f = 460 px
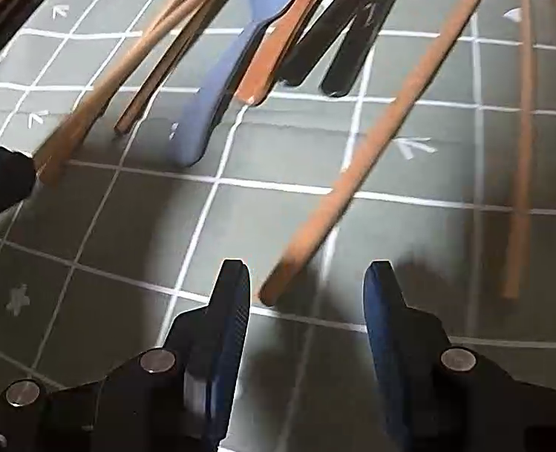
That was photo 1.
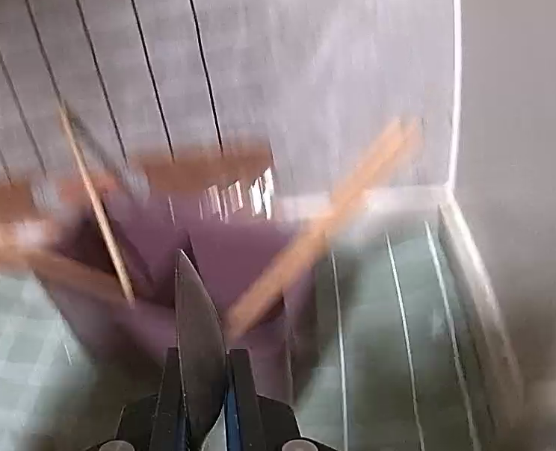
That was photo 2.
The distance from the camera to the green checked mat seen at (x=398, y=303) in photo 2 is 34.5 centimetres.
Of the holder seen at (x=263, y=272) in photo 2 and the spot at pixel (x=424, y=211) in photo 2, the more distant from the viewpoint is the spot at pixel (x=424, y=211) in photo 2.
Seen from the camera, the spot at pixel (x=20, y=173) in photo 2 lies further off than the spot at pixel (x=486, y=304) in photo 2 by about 8.6 centimetres.
